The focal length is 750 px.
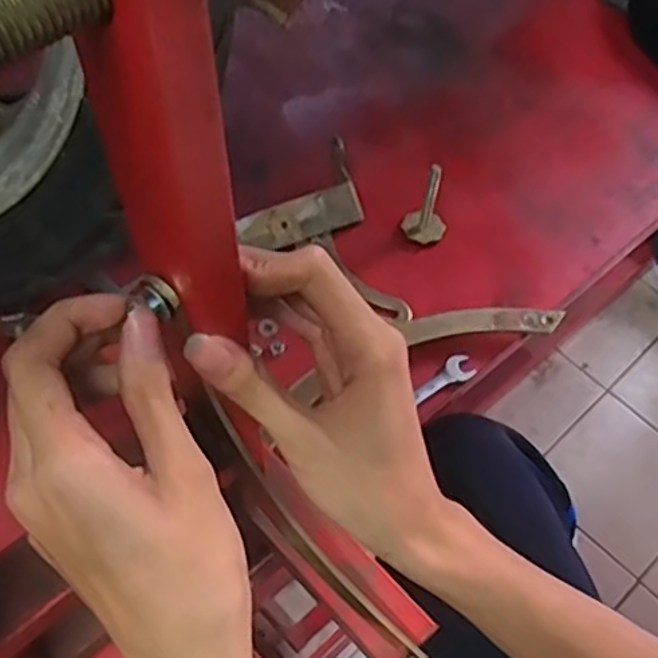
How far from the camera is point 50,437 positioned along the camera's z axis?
0.236 m

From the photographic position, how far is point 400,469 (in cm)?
29.6

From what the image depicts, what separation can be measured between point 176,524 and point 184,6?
0.488ft

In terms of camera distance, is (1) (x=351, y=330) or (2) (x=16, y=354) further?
(1) (x=351, y=330)

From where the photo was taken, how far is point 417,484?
302 millimetres

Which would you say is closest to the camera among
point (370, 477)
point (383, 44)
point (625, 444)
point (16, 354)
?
point (16, 354)

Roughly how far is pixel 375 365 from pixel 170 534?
10.2 cm

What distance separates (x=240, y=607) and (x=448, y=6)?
68.1 cm

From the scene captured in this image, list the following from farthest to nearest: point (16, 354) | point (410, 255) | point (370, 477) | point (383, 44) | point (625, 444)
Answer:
point (625, 444) → point (383, 44) → point (410, 255) → point (370, 477) → point (16, 354)

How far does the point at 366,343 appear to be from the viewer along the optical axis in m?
0.293

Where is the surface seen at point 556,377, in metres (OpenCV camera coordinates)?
(0.341, 0.075, 1.125)

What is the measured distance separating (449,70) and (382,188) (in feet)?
0.542

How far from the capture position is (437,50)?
2.466 ft

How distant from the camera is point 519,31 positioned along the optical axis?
764mm

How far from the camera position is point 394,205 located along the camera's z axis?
63.2 cm

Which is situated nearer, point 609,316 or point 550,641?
point 550,641

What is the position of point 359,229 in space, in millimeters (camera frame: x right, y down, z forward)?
(24, -74, 612)

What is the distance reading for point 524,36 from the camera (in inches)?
29.89

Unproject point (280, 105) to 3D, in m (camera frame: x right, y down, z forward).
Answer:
(-0.041, -0.186, 0.686)

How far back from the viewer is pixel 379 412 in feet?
0.955

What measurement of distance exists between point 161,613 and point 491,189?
0.503 m

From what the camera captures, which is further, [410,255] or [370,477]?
[410,255]

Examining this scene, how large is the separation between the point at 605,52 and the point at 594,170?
0.439 feet
